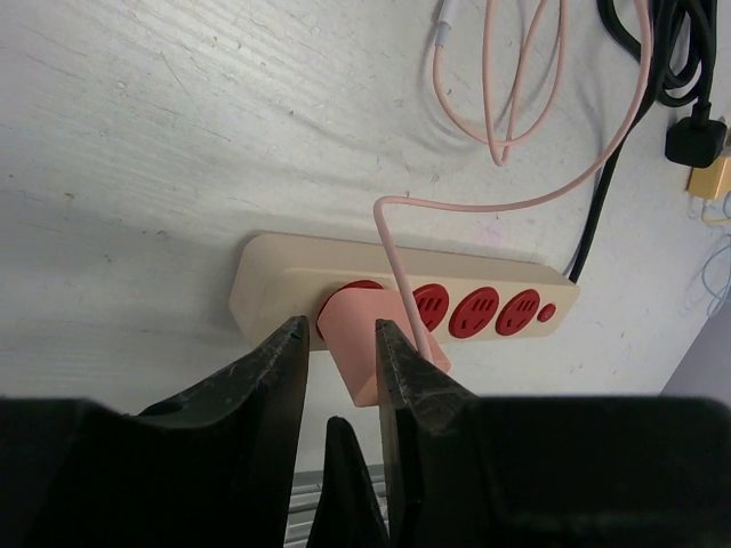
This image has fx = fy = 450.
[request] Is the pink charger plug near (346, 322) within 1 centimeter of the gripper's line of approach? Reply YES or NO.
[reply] NO
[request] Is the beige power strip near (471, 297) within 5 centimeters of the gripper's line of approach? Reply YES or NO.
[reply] NO
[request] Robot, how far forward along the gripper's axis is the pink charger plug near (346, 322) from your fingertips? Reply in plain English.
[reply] The approach-axis offset between the TCP and the pink charger plug near (346, 322) is 2 centimeters.
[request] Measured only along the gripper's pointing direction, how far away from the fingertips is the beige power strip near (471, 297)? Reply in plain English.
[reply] The remaining forward travel before the fingers are even with the beige power strip near (471, 297) is 7 centimeters.
